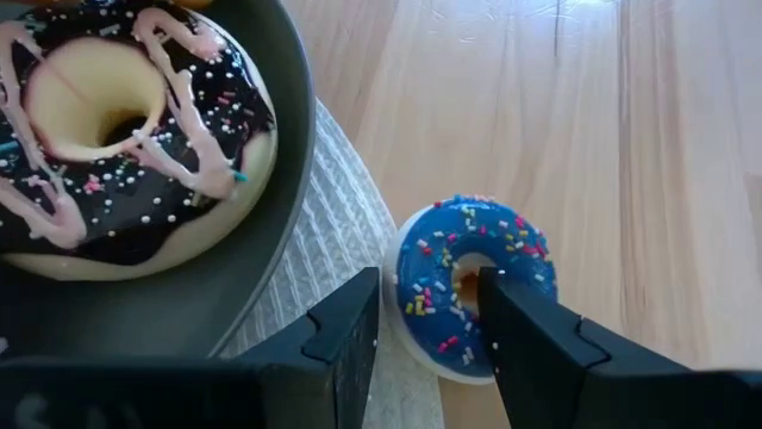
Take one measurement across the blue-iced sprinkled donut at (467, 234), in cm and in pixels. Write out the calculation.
Actual span ≈ 4.6 cm
Edge pixels: (410, 350), (517, 214)
Apparent span = √((517 - 410)² + (350 - 214)²) = 173 px
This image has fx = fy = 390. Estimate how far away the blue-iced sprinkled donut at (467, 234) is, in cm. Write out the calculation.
Distance from the camera = focal length · actual span / apparent span = 390 · 4.6 / 173 = 10.4 cm
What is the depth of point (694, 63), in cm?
14.7
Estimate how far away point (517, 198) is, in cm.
12.0
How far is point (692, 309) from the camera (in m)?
0.111
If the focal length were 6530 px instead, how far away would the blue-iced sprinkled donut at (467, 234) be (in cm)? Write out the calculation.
Distance from the camera = focal length · actual span / apparent span = 6530 · 4.6 / 173 = 173.6 cm
